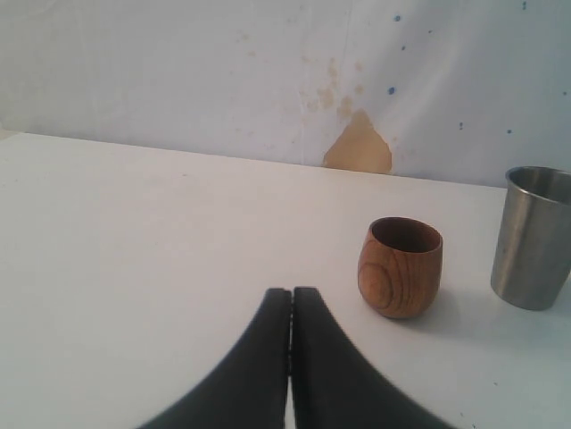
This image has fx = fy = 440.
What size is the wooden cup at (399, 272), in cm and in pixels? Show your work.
Real size ≈ 7.8 cm
Opposite edges: (395, 317), (404, 218)
Size in the image = √((404 - 395)² + (317 - 218)²) = 99 px
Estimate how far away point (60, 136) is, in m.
0.694
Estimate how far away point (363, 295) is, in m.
0.343
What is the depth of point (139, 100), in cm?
63.9
